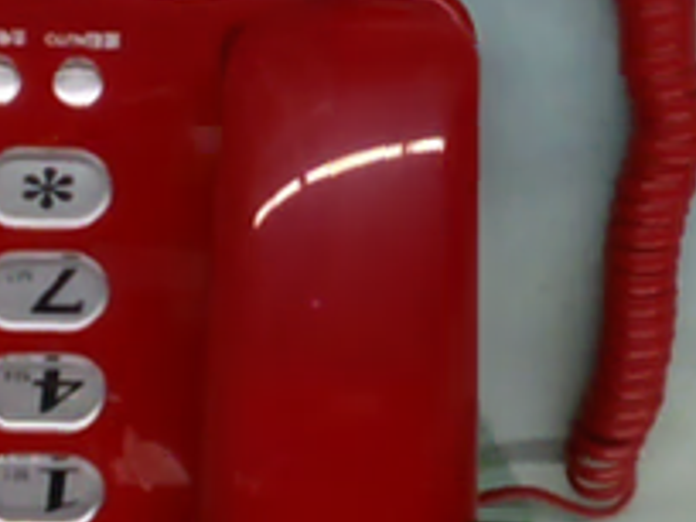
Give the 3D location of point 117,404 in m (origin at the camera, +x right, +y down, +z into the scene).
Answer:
(-0.042, 0.026, 0.280)

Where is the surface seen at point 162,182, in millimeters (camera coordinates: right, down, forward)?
(-33, -14, 275)

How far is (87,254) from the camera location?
27.5 centimetres

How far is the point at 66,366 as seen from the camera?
10.92 inches

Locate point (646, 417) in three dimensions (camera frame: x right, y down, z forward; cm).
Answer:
(6.0, 3.2, 31.5)

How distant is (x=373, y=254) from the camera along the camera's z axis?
0.264 meters

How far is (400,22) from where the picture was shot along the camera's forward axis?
271 mm

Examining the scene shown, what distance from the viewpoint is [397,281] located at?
10.44 inches

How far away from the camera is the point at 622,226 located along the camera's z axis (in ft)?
0.997

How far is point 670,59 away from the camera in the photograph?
0.290 meters

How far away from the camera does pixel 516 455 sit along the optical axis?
33.2cm

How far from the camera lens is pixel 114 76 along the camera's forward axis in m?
0.271
